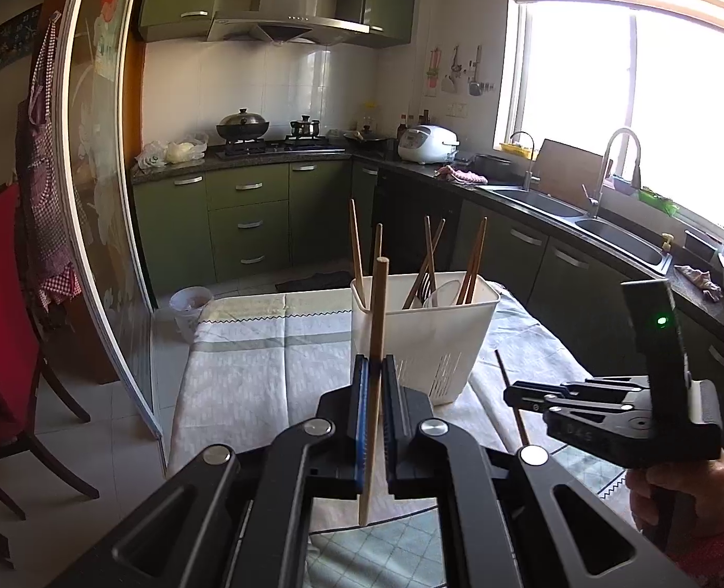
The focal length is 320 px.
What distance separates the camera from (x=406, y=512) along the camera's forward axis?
255 millimetres

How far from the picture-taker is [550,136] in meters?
1.338

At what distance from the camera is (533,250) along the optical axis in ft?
3.113

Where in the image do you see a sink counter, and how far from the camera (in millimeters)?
[558,201], 1185 millimeters

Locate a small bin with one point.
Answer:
(191,305)

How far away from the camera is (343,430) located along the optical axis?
0.087 m

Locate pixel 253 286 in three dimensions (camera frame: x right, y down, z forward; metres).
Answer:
(-0.666, -0.043, 1.882)

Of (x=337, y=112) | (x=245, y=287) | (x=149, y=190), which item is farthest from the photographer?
(x=337, y=112)

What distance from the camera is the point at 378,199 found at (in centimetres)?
166.0

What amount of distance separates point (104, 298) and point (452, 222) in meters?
1.302

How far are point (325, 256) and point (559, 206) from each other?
1.428 meters

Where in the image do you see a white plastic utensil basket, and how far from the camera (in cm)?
(428, 331), 29.3 cm

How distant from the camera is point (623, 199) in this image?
3.313 feet

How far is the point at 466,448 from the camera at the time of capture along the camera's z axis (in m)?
0.071

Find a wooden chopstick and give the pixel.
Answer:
[376,389]

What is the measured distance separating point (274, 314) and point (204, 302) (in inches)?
45.94

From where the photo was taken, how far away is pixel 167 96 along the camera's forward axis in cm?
145.7

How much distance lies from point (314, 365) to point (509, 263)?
885 mm

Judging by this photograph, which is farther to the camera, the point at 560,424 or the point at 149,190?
the point at 149,190

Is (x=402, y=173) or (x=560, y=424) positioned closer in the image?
(x=560, y=424)

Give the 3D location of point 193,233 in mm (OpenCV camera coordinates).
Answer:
(-909, -319, 1537)
